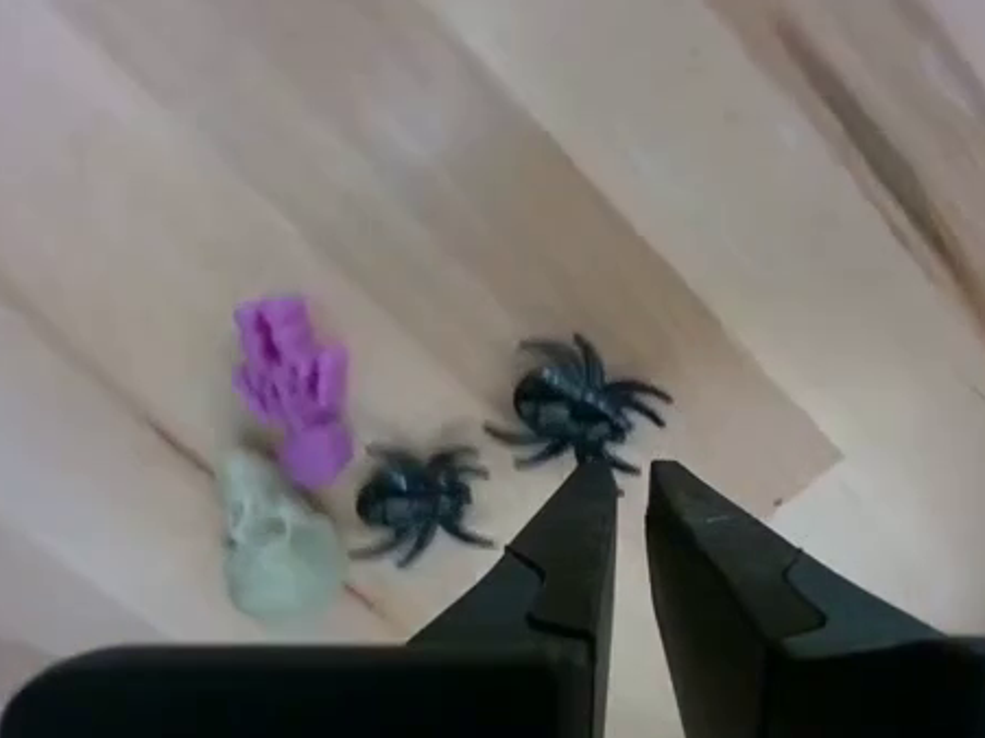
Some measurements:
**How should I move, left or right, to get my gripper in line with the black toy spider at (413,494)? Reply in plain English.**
Left, no doubt.

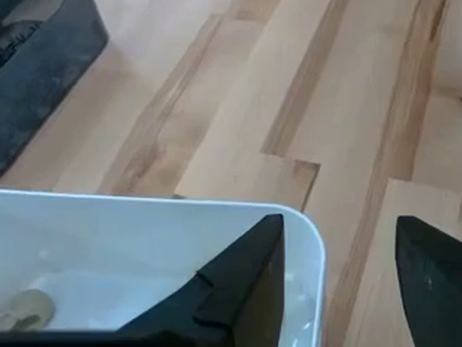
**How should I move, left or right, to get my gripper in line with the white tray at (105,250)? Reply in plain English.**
Left, no doubt.

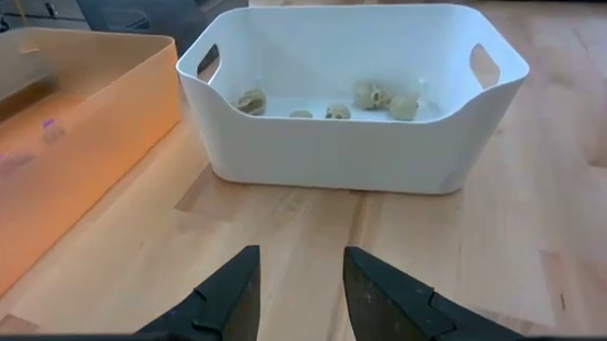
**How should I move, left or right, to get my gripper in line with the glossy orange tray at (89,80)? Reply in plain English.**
Left, no doubt.

